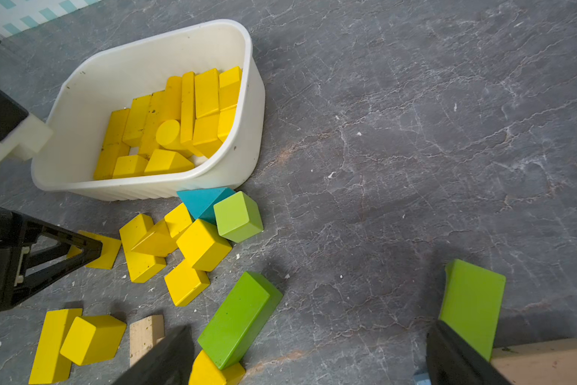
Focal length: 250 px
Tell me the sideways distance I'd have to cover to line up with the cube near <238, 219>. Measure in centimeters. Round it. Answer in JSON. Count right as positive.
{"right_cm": -6}

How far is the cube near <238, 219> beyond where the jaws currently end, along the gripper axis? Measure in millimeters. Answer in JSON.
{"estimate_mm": 124}

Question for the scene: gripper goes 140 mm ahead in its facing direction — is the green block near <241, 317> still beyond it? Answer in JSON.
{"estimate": false}

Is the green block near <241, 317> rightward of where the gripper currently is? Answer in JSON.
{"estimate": false}

